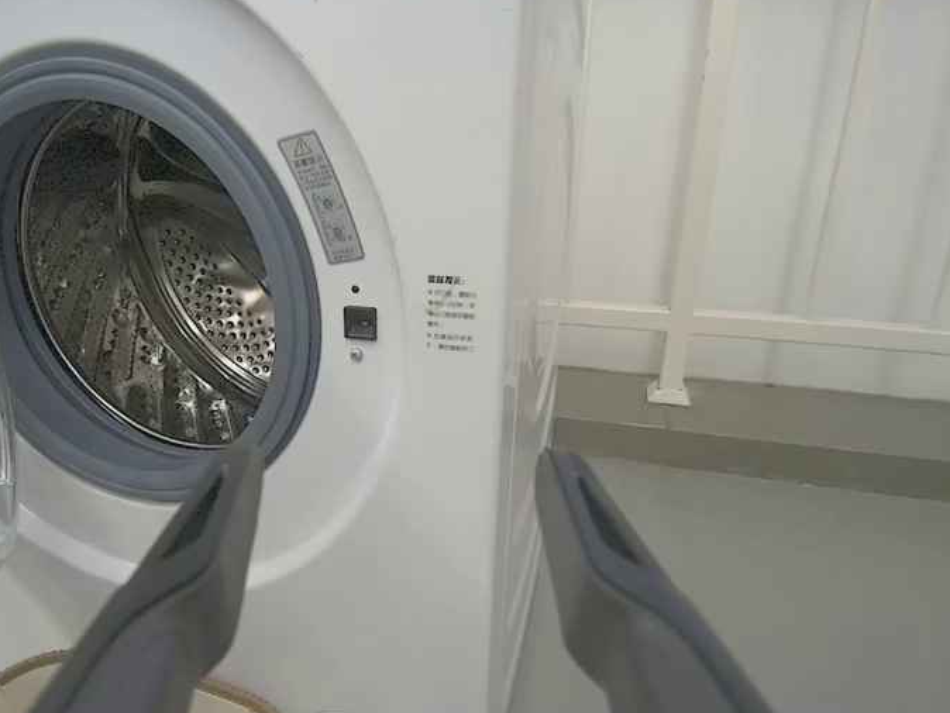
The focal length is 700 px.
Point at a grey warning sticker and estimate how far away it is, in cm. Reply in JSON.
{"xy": [305, 158], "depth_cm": 40.9}
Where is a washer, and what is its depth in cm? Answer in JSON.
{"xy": [205, 59], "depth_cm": 40.6}
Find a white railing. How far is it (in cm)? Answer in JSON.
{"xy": [681, 320], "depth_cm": 111.2}
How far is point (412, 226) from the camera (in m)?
0.387
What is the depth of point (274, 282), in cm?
43.6
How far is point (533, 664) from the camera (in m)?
0.738
